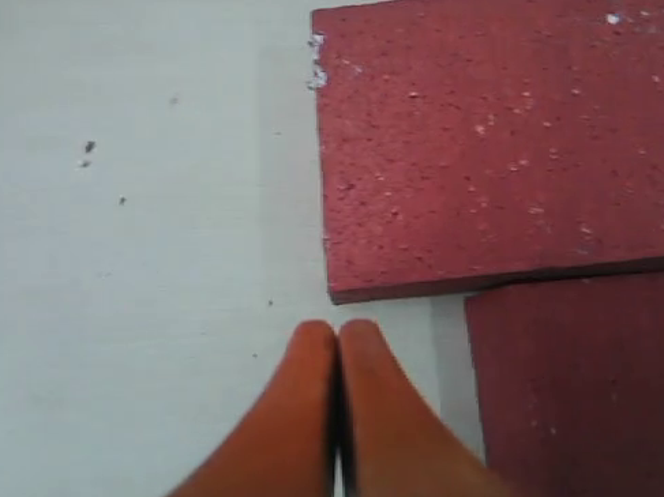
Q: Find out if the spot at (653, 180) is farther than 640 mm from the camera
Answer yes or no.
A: No.
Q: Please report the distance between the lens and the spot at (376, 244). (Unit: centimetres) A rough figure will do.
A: Approximately 26 cm.
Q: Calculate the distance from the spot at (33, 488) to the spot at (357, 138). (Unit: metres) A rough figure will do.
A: Approximately 0.18 m.
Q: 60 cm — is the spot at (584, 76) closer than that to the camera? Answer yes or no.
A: Yes.
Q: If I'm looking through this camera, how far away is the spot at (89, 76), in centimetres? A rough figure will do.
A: Approximately 30 cm.
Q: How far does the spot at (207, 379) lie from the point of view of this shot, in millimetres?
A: Approximately 282 mm.
